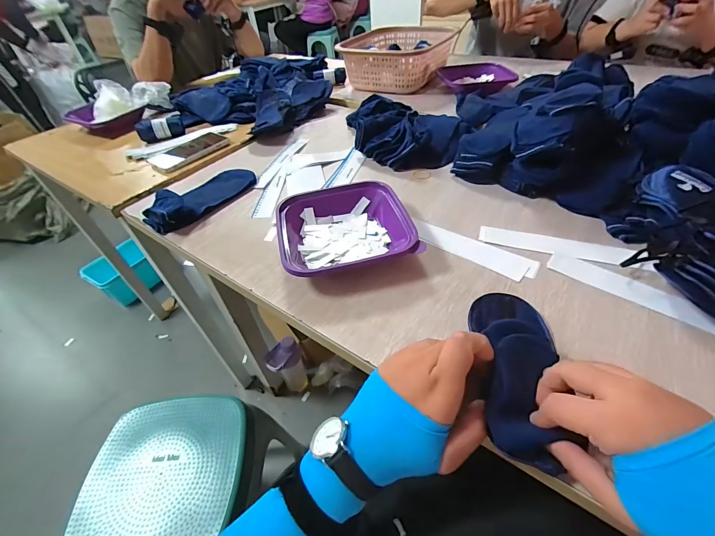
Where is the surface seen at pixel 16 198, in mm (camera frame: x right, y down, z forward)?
(-1865, -382, 1804)

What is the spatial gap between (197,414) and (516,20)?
138.5 centimetres

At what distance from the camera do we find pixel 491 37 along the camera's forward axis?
4.178 ft

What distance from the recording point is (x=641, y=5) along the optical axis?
978 millimetres

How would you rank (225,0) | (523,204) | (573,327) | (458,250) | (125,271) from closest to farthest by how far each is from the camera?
1. (573,327)
2. (458,250)
3. (523,204)
4. (225,0)
5. (125,271)

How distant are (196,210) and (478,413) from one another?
1.681 feet

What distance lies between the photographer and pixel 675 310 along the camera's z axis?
36.7 cm

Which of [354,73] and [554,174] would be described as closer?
[554,174]

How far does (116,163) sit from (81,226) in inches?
18.59

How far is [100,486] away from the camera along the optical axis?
56.6 cm

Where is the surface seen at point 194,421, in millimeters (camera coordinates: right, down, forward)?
(-310, 291, 625)

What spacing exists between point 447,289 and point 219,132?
0.68m

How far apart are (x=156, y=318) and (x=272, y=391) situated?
66.1 centimetres

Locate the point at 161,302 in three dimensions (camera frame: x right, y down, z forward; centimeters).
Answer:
(-84.4, 14.9, 141.9)

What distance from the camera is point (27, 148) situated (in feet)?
2.82

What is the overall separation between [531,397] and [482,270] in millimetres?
182

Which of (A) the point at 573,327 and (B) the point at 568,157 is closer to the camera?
(A) the point at 573,327

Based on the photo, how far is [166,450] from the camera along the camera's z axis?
59.9 centimetres

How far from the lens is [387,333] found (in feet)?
1.23

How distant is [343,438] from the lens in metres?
0.28

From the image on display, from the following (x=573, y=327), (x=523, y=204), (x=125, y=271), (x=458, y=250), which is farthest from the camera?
(x=125, y=271)

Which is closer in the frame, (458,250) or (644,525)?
(644,525)

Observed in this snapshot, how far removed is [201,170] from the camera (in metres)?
0.69
